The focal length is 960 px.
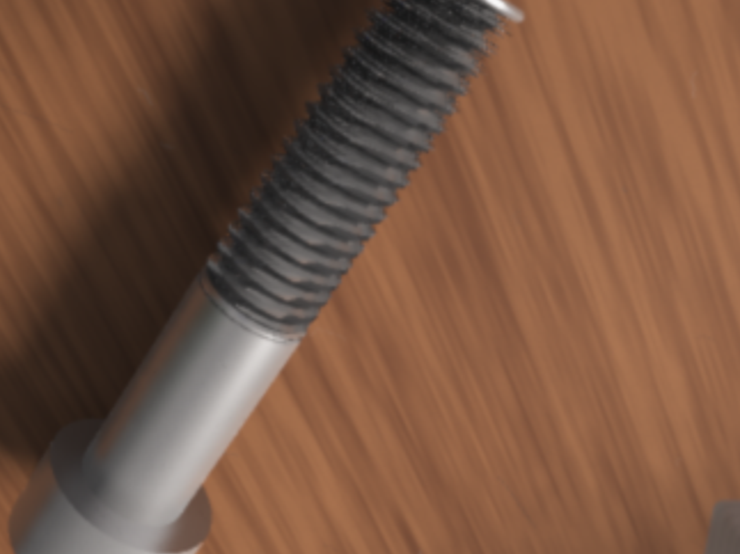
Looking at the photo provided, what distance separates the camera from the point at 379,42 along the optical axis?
13.3 centimetres

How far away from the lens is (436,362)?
0.177 m

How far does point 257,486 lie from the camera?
185mm

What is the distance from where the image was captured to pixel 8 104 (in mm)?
150

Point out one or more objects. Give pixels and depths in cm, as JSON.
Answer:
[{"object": "bolt", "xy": [250, 305], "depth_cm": 14.2}]

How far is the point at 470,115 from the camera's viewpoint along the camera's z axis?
6.25 inches

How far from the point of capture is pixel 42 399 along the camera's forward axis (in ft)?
0.567

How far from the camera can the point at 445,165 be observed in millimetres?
162
